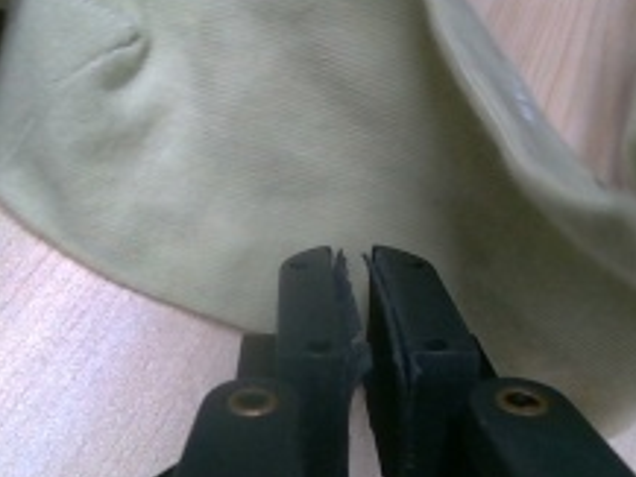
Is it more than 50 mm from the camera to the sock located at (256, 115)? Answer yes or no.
yes
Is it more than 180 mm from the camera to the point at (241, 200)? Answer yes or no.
no
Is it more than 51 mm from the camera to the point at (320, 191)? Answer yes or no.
yes
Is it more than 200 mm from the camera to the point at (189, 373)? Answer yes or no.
no
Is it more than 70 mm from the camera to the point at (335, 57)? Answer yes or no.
yes
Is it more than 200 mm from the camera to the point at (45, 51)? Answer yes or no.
no
